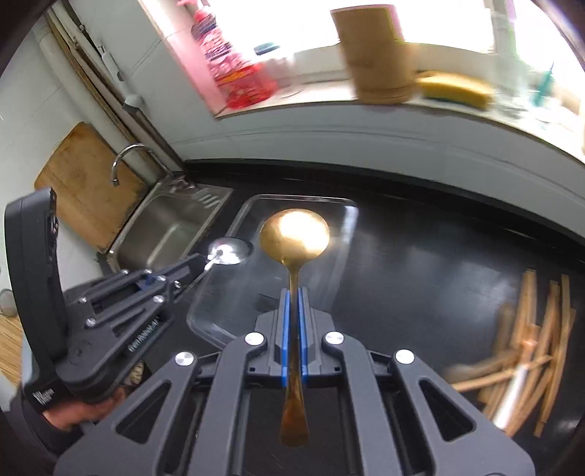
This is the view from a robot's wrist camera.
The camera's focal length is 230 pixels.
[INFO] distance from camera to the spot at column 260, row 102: 37cm
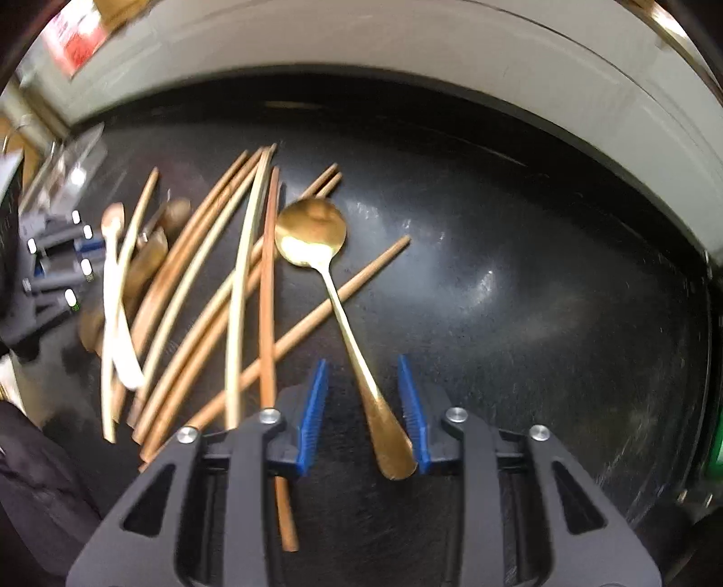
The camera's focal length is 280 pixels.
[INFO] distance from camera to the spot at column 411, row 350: 14cm
